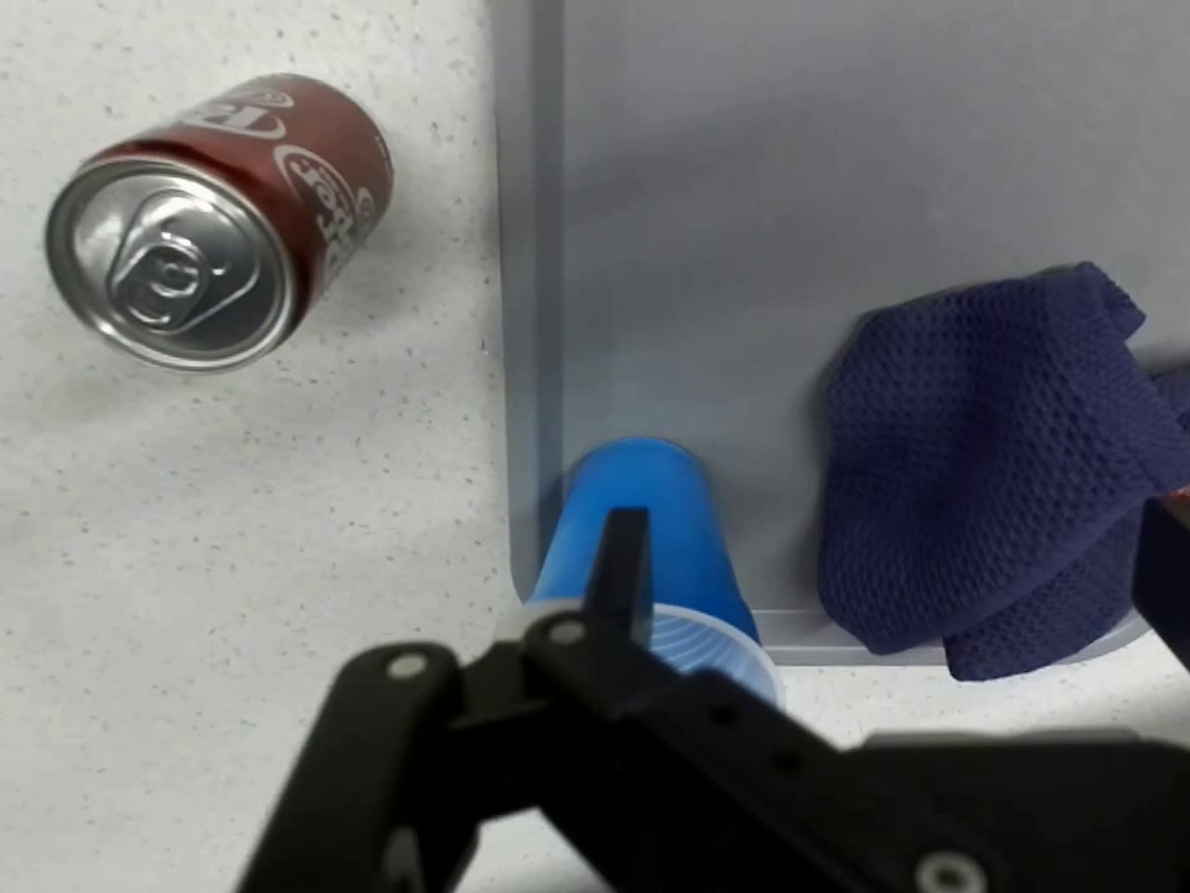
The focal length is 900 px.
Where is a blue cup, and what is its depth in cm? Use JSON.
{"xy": [636, 473], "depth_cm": 33.9}
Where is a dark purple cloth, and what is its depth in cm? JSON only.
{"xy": [1010, 435], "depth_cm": 30.3}
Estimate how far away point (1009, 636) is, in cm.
35.2
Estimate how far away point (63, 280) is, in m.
0.21
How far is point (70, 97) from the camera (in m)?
0.29
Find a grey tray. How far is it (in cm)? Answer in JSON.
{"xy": [791, 163], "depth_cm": 31.5}
